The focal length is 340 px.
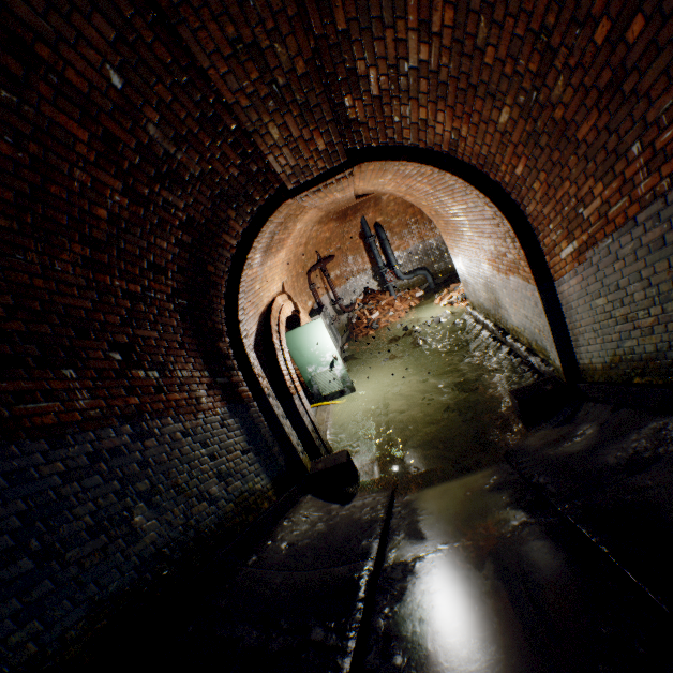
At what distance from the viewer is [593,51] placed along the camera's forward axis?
7.51ft

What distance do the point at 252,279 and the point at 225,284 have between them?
1.00 metres

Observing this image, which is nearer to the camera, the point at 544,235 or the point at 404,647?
the point at 404,647

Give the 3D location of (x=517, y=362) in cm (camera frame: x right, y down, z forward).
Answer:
(358, 52, 678)

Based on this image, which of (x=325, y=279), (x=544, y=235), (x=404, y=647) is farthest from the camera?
(x=325, y=279)

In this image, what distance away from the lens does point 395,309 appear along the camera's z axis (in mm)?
13153

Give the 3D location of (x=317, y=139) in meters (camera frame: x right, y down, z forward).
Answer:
(-0.20, -2.11, 3.67)

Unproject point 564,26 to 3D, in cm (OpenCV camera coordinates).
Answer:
(152, -207, 228)

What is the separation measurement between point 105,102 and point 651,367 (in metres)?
5.22

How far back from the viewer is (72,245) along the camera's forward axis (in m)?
2.71

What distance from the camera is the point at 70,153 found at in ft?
8.09

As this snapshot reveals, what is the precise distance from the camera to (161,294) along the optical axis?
3.68 m

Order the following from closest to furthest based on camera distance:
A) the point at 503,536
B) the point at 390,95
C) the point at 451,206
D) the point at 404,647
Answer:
1. the point at 404,647
2. the point at 503,536
3. the point at 390,95
4. the point at 451,206

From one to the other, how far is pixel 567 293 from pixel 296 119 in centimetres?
377

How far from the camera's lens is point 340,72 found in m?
3.09

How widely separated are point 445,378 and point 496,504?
4813 mm

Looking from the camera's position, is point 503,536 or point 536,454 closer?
point 503,536

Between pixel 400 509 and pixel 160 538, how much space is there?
2902mm

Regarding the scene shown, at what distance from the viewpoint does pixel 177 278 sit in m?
3.86

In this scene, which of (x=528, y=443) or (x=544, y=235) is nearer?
(x=544, y=235)

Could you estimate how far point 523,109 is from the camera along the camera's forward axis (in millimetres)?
3038

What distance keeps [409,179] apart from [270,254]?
2.82m

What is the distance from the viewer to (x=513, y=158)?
11.9ft
